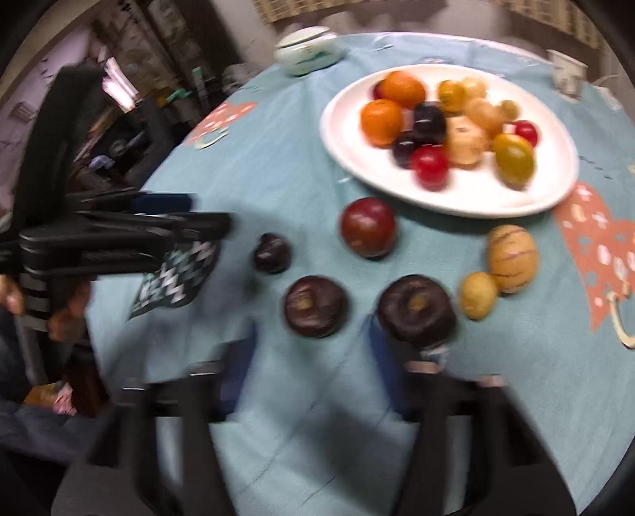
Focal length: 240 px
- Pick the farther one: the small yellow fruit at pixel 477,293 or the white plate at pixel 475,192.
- The white plate
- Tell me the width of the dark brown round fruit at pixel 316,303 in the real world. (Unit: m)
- 0.040 m
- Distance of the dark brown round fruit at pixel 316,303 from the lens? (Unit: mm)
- 146 mm
